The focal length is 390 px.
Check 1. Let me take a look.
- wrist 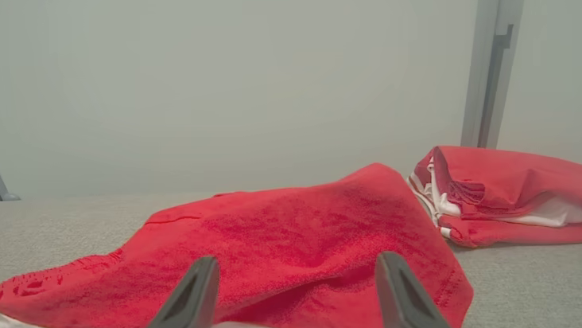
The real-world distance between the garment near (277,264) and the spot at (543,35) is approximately 66.5 cm.
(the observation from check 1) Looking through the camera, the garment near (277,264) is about 19.2 cm away.
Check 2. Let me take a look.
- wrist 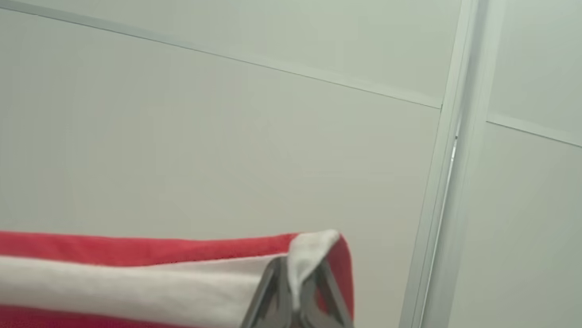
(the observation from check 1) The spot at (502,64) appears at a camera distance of 67.6 cm.
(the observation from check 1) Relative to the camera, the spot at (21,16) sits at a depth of 72.0 cm.
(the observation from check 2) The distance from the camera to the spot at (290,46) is 57.2 cm.
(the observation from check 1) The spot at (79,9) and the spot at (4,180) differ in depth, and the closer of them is the spot at (79,9).
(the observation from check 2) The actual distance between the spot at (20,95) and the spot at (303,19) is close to 39.0 cm.
